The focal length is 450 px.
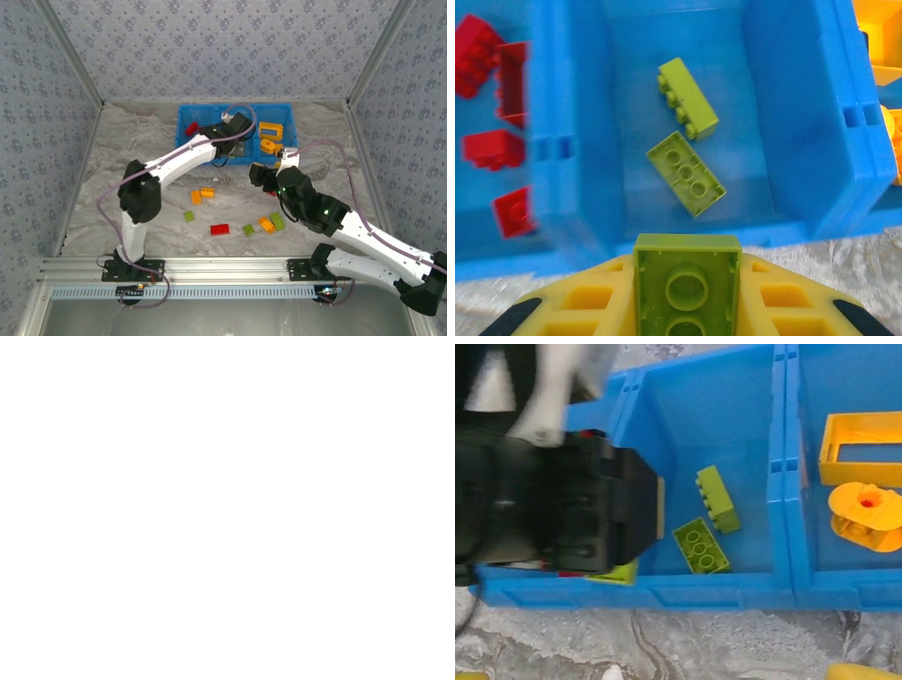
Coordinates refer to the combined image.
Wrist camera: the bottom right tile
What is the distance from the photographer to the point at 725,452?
504 millimetres

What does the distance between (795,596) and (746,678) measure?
0.076 metres

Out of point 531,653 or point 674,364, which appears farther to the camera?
point 674,364

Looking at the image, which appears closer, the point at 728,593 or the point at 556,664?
the point at 728,593

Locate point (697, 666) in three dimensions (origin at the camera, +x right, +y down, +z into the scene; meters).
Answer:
(0.015, 0.126, 0.361)

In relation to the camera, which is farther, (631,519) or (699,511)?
(699,511)

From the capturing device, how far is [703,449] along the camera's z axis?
0.516 meters

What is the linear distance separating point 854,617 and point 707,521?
6.44 inches

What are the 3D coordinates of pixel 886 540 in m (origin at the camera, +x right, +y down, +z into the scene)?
(0.163, 0.022, 0.356)

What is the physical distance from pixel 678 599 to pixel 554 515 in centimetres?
18.8

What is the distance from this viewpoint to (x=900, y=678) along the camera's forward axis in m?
0.084

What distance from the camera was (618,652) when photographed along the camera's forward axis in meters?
0.391

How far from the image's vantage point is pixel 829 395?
17.21 inches

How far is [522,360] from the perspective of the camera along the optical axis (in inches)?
5.07

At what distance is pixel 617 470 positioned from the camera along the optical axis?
21.2 centimetres

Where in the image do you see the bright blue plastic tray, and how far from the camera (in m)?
(784, 474), 0.311 m

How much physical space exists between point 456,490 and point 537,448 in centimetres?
5.4

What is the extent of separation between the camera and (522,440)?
0.193 meters
